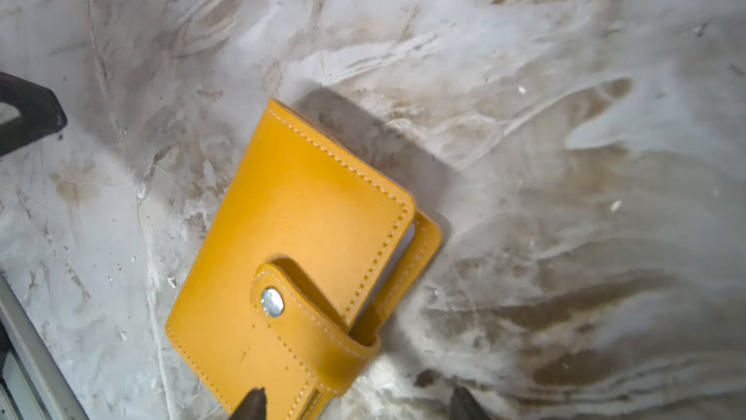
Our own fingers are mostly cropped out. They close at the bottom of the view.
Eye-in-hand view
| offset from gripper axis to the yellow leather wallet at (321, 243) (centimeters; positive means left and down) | (1.0, -2.8) |
